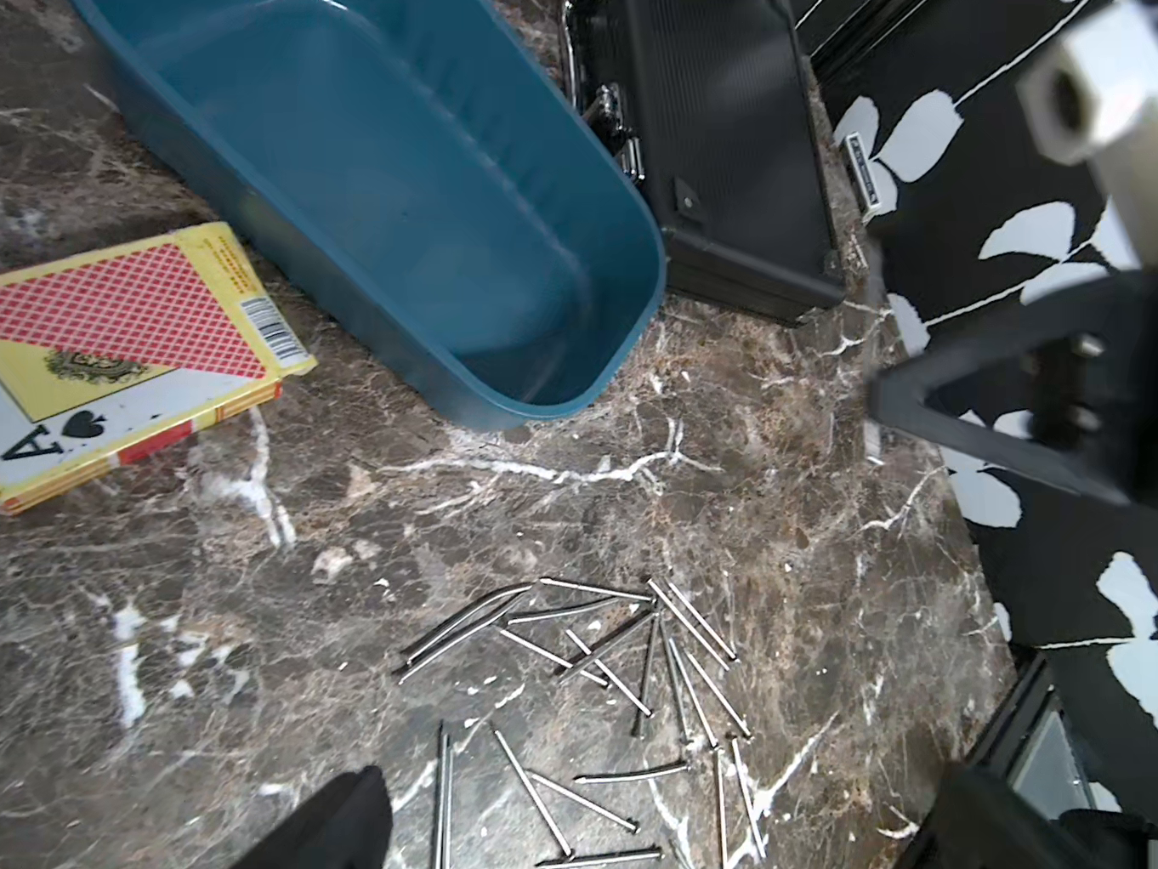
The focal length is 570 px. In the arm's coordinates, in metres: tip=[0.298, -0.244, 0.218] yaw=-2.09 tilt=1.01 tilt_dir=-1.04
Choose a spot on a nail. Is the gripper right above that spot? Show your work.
Nail: at (495, 725)
Spot straight below the gripper: (372, 739)
Error right in the image ≈ 0.054 m
Error up in the image ≈ 0.003 m
Image right, in the arm's axes = (cos(yaw), sin(yaw)) = (cos(-2.09), sin(-2.09)) = (-0.496, -0.868)
Image up, in the arm's axes = (-sin(yaw), cos(yaw)) = (0.868, -0.496)
Move = error right × image right + error up × image up = 0.054 × (-0.496, -0.868) + 0.003 × (0.868, -0.496) = (-0.024, -0.048) m
New position = tip + move = (0.298, -0.244) + (-0.024, -0.048) = (0.274, -0.292) m
Length of the move = √((-0.024)² + (-0.048)²) = 0.054 m
Lined up (within 0.02 m)? 0.054 ≥ 0.02, so no
